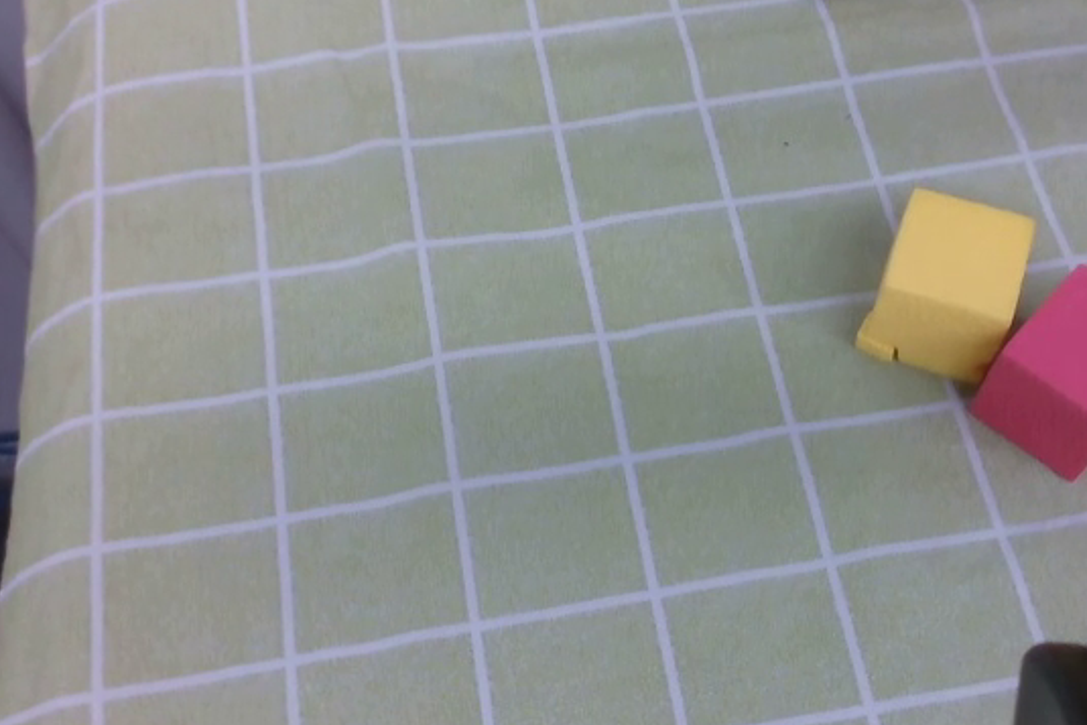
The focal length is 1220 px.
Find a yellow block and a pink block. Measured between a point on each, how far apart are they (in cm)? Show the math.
Yellow block: at (947, 289), depth ≈ 33.5 cm
Pink block: at (1077, 366), depth ≈ 32.4 cm
Offset in the image plane ≈ 3.8 cm
Depth offset = 33.5 − 32.4 = 1.1 cm
Distance = √(offset in the image plane² + depth offset²) = √(3.8² + 1.1²) = 4.0 cm
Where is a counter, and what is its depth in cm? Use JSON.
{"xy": [393, 427], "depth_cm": 35.7}
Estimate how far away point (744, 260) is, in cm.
38.3
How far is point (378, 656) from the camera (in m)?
0.33
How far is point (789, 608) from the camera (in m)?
0.33
